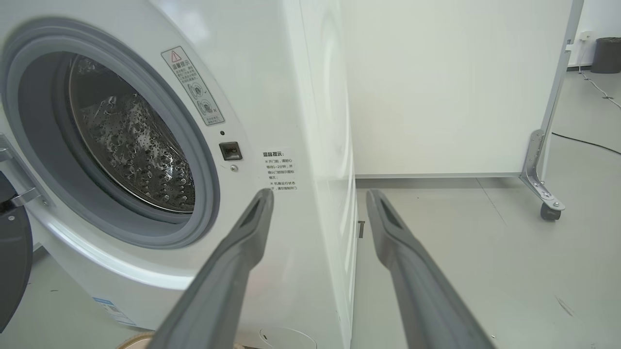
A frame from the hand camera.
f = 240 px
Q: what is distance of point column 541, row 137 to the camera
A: ~30.0 in
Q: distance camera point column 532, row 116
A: ~29.1 in
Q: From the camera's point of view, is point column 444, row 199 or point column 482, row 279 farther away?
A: point column 444, row 199
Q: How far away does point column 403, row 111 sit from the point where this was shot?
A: ~32.7 in
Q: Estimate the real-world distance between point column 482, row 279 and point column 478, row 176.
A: ~17.7 in
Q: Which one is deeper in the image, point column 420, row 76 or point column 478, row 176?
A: point column 478, row 176
